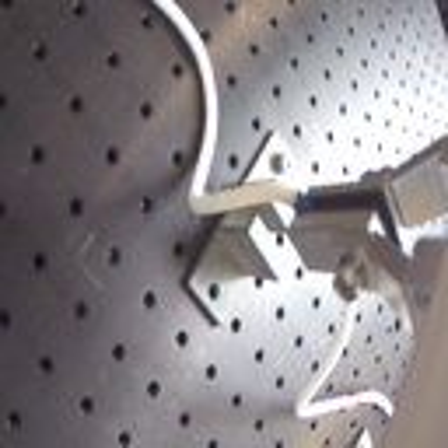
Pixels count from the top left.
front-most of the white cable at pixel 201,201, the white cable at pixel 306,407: The white cable at pixel 201,201.
